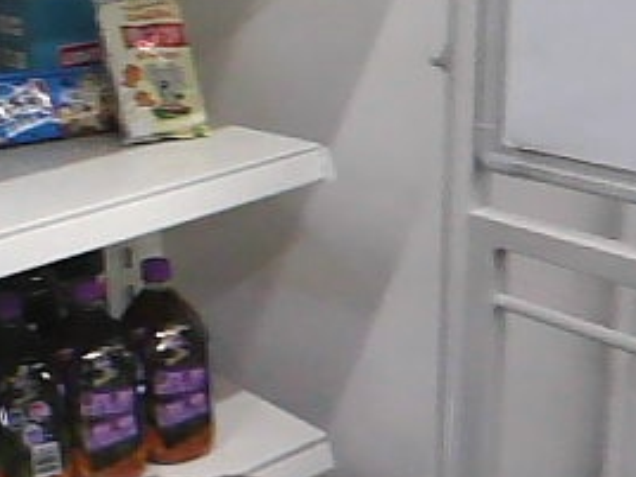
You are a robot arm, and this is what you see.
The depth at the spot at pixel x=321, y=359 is five feet.
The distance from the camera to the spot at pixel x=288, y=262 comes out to five feet.
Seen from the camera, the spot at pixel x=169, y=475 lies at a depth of four feet.
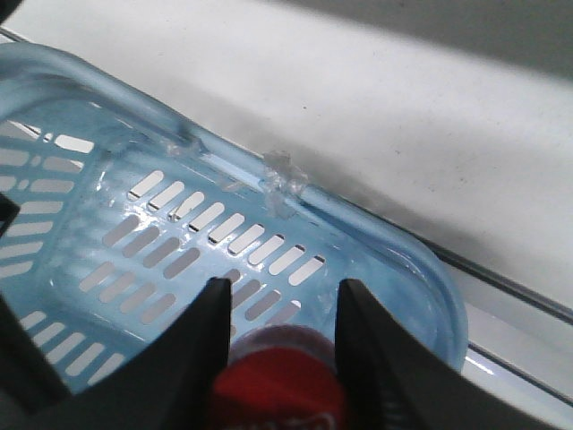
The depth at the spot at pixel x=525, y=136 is one foot.
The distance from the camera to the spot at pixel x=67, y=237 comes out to one foot.
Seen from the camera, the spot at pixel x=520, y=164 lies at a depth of one foot.
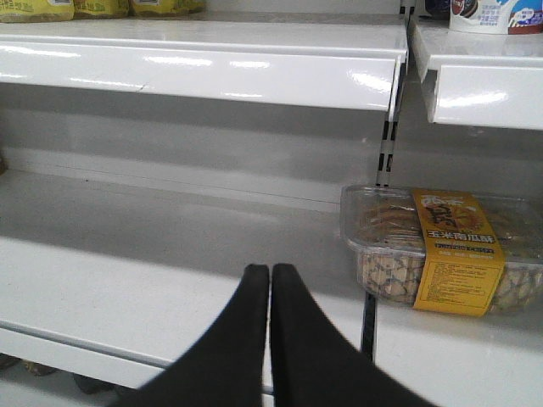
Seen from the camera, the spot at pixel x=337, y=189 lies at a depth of two feet.
